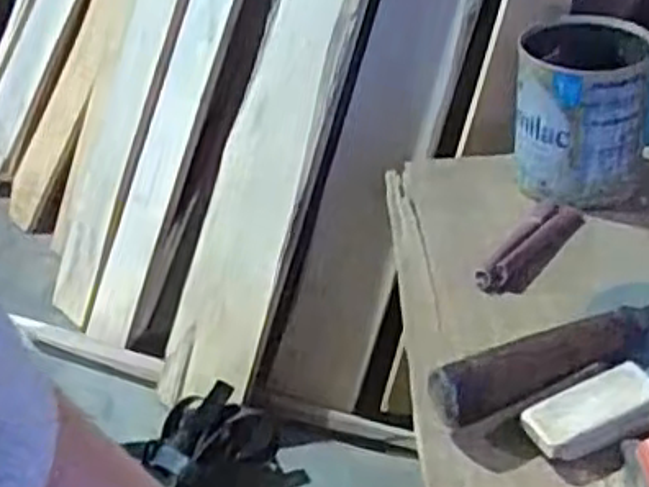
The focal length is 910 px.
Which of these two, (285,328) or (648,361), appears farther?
(285,328)

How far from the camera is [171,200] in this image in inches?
43.63

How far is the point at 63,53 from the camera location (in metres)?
1.261

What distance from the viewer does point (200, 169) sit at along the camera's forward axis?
106.1cm

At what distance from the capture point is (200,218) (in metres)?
1.073

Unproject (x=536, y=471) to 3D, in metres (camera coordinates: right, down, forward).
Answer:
(0.114, 0.123, 0.481)

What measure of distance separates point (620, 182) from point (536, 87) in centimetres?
9.9

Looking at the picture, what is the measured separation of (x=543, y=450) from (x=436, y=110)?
756 millimetres

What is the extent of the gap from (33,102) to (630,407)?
3.543 ft

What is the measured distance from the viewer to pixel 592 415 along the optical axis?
1.592 ft

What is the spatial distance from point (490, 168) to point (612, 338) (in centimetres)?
25.9

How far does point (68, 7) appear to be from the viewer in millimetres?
1254

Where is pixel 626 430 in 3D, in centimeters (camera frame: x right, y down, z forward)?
(16.5, 10.2, 48.5)

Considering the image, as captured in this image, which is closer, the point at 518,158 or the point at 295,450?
the point at 518,158

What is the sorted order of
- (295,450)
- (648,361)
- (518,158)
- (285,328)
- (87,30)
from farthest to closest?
(87,30) > (285,328) > (295,450) > (518,158) > (648,361)

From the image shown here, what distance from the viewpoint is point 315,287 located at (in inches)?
40.40

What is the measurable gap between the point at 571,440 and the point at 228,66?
0.651 meters

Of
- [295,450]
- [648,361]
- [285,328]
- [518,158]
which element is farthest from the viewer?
[285,328]

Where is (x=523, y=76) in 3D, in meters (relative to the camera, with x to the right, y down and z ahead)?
(0.144, -0.121, 0.654)

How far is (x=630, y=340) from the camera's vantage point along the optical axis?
517 millimetres

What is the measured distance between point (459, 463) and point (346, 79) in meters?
0.529

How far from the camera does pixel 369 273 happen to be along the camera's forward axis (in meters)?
0.977
